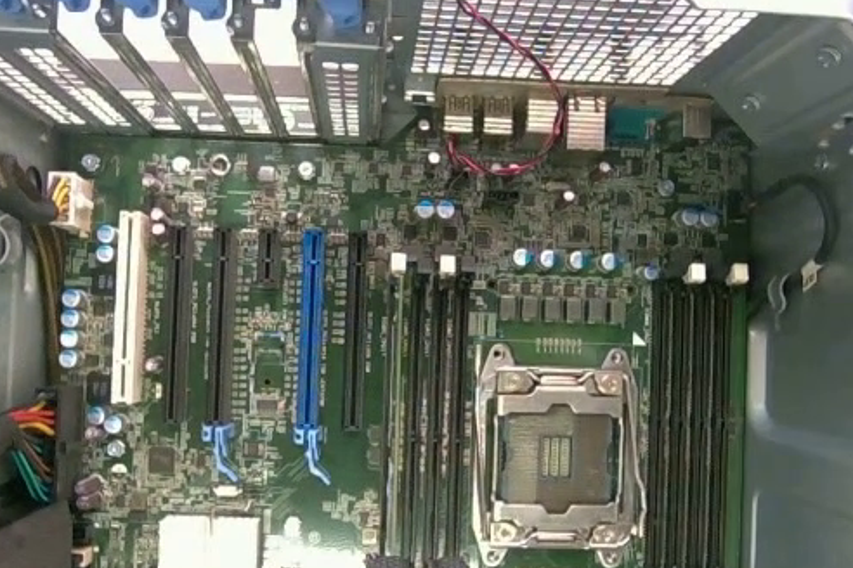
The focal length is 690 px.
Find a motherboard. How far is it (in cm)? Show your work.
Location: (342, 352)
Edge pixels: (87, 435), (741, 409)
Size in pixels = √((741 - 87)² + (435 - 409)²) = 655 px
Actual size ≈ 30.4 cm
Distance = focal length × actual size / size in pixels = 690 × 30.4 / 655 = 32.0 cm
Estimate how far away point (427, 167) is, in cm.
31.9
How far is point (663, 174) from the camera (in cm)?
32.6
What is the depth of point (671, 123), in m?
0.318
